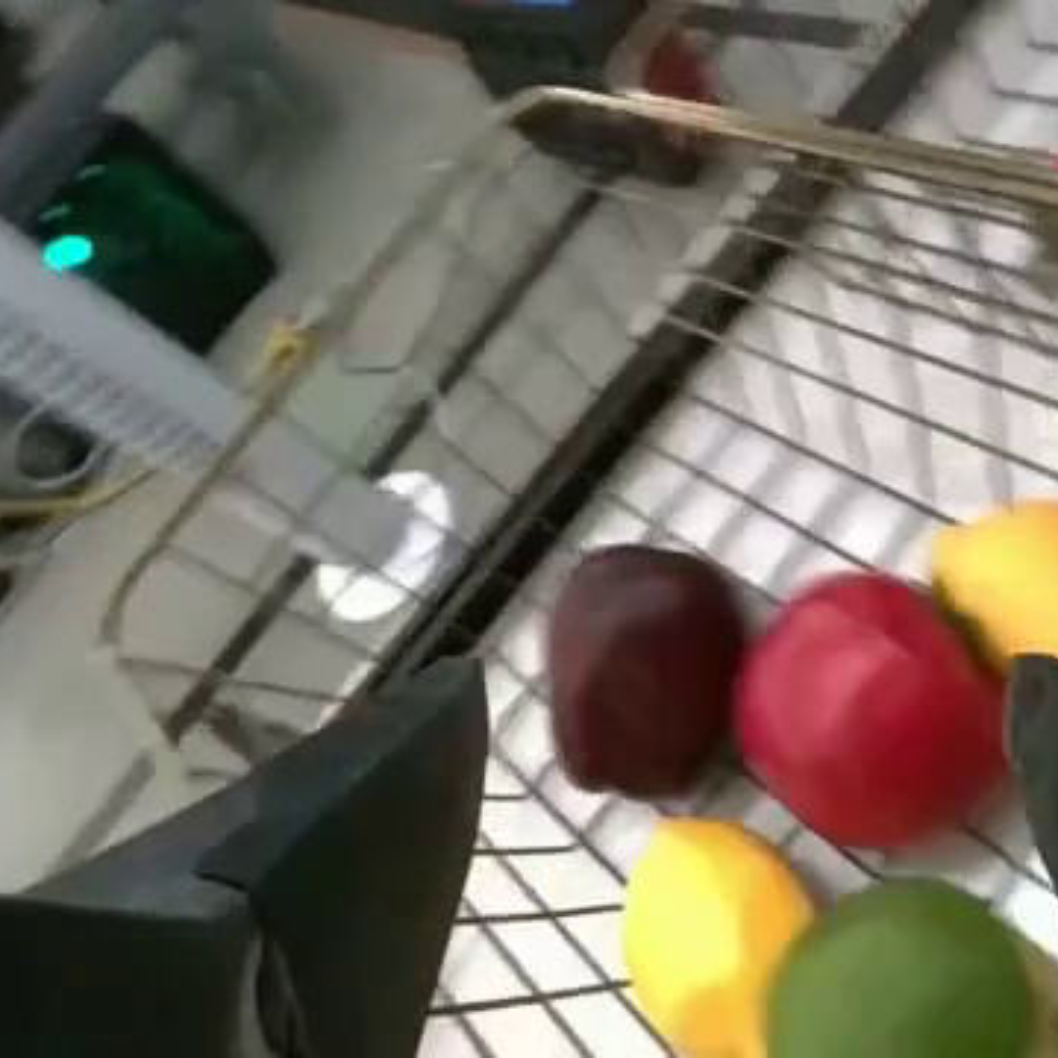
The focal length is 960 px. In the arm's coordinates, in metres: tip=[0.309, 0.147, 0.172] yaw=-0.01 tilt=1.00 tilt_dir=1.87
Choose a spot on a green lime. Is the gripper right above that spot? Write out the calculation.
Green lime: at (900, 983)
Going straight down, the gripper lands at: (956, 910)
Offset right in the image ~ -0.013 m
Offset up in the image ~ -0.013 m
Image right, in the arm's axes = (cos(yaw), sin(yaw)) = (cos(-0.01), sin(-0.01)) = (1.000, -0.010)
Image up, in the arm's axes = (-sin(yaw), cos(yaw)) = (0.010, 1.000)
Move = offset right * image right + offset up * image up = -0.013 * (1.000, -0.010) + (-0.013) * (0.010, 1.000) = (-0.013, -0.013) m
New position = tip + move = (0.309, 0.147) + (-0.013, -0.013) = (0.296, 0.134) m
Distance to move = sqrt((-0.013)**2 + (-0.013)**2) = 0.018 m
Lined up (within 0.02 m)? 0.018 < 0.02, so yes
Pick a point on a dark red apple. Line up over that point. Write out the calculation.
Dark red apple: at (645, 645)
Going straight down, the gripper lands at: (956, 910)
Offset right in the image ~ -0.068 m
Offset up in the image ~ 0.071 m
Image right, in the arm's axes = (cos(yaw), sin(yaw)) = (cos(-0.01), sin(-0.01)) = (1.000, -0.010)
Image up, in the arm's axes = (-sin(yaw), cos(yaw)) = (0.010, 1.000)
Move = offset right * image right + offset up * image up = -0.068 * (1.000, -0.010) + 0.071 * (0.010, 1.000) = (-0.067, 0.072) m
New position = tip + move = (0.309, 0.147) + (-0.067, 0.072) = (0.242, 0.219) m
Distance to move = sqrt((-0.067)**2 + 0.072**2) = 0.098 m
Lined up before the move (within 0.02 m)? 0.098 >= 0.02, so no
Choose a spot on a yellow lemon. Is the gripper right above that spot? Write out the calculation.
Yellow lemon: at (718, 912)
Going straight down, the gripper lands at: (956, 910)
Offset right in the image ~ -0.056 m
Offset up in the image ~ 0.006 m
Image right, in the arm's axes = (cos(yaw), sin(yaw)) = (cos(-0.01), sin(-0.01)) = (1.000, -0.010)
Image up, in the arm's axes = (-sin(yaw), cos(yaw)) = (0.010, 1.000)
Move = offset right * image right + offset up * image up = -0.056 * (1.000, -0.010) + 0.006 * (0.010, 1.000) = (-0.056, 0.007) m
New position = tip + move = (0.309, 0.147) + (-0.056, 0.007) = (0.253, 0.154) m
Distance to move = sqrt((-0.056)**2 + 0.007**2) = 0.056 m
Lined up (within 0.02 m)? 0.056 >= 0.02, so no
